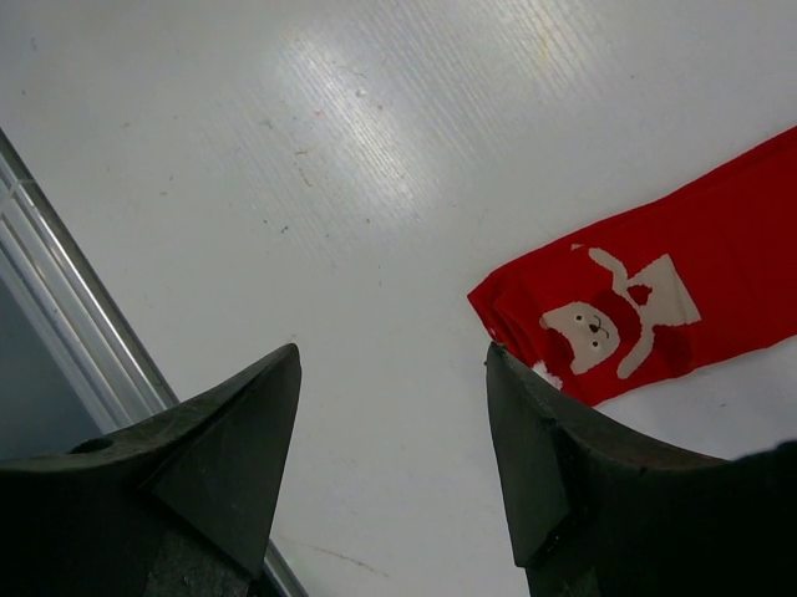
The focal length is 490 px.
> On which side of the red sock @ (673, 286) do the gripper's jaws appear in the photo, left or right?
left
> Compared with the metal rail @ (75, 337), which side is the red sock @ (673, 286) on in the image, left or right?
right
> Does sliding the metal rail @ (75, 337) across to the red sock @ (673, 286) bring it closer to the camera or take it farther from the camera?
closer
